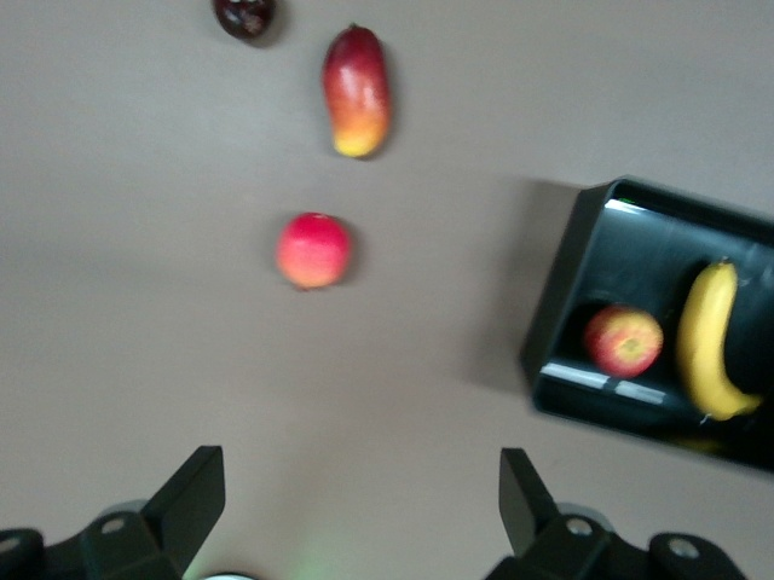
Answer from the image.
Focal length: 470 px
Operator question: is the oblong red-yellow fruit at (356, 87) on the right of the gripper?
A. No B. Yes
A. No
In which direction and by how much should the end effector translate sideways to align with the apple at (622, 335)?
A. 24.9 centimetres right B. 24.9 centimetres left
A. 24.9 centimetres right
Estimate how much forward motion is left before the fingertips draw level with the apple at (622, 335).
A. 15.4 centimetres B. 3.6 centimetres C. 32.0 centimetres D. 7.4 centimetres
C. 32.0 centimetres
Homework: in the wrist camera image, how far above or below the gripper axis is the oblong red-yellow fruit at (356, 87)?
A. 23.5 centimetres up B. 23.5 centimetres down
A. 23.5 centimetres up
